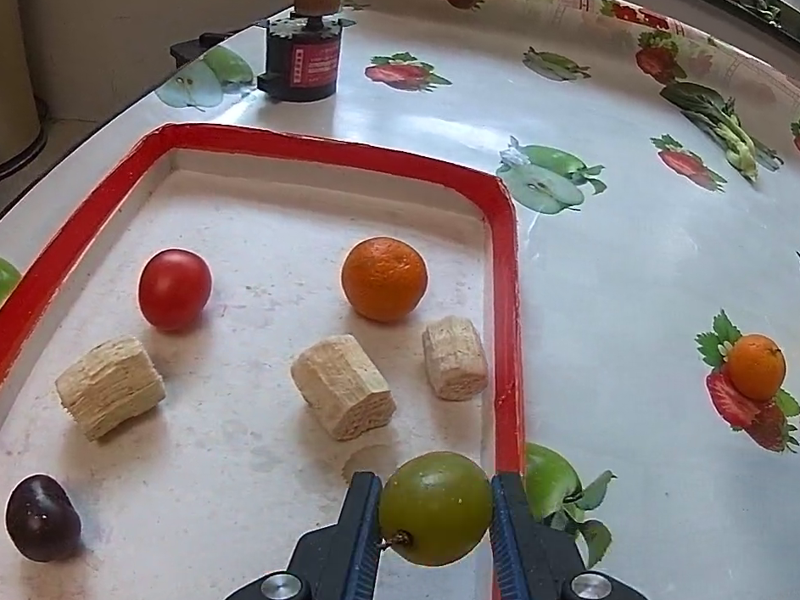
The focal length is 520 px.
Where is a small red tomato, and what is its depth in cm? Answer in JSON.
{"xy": [174, 280], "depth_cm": 19.0}
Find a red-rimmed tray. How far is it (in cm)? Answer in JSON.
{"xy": [259, 146], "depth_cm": 26.9}
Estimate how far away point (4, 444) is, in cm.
15.2
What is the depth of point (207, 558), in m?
0.152
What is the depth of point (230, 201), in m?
0.264
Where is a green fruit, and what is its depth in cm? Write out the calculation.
Position in the image: (439, 498)
Edge pixels: (398, 552), (474, 462)
Size in pixels = sqrt((474 - 398)**2 + (552 - 462)**2) = 118 px
True size ~ 2.7 cm
Depth = focal length * true size / size in pixels = 520 * 2.7 / 118 = 11.9 cm
